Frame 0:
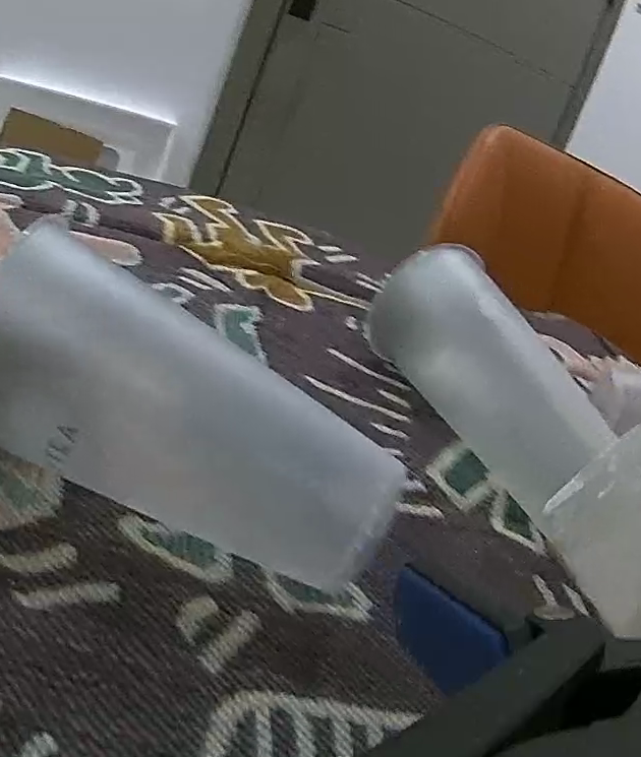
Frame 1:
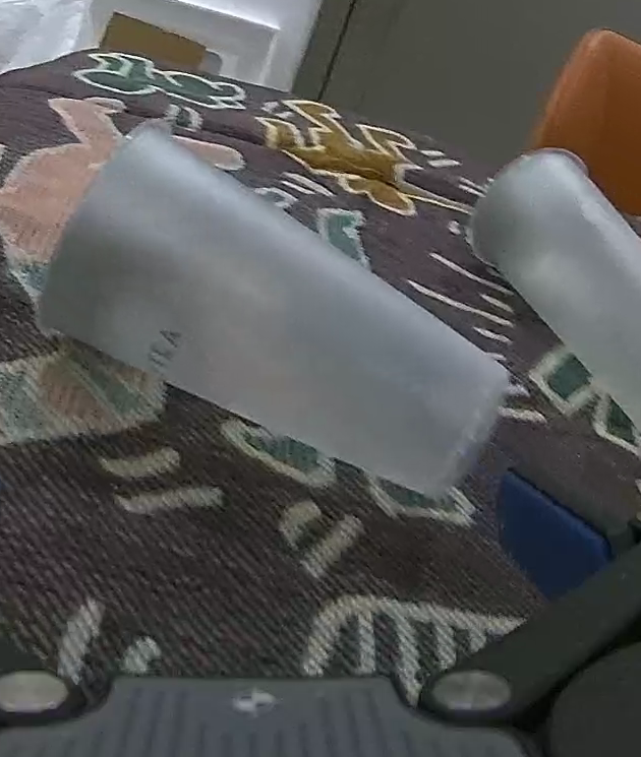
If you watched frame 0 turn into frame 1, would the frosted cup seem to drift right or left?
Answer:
right
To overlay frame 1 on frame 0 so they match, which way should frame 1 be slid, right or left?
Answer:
left
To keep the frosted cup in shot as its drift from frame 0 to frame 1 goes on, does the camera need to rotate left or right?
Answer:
right
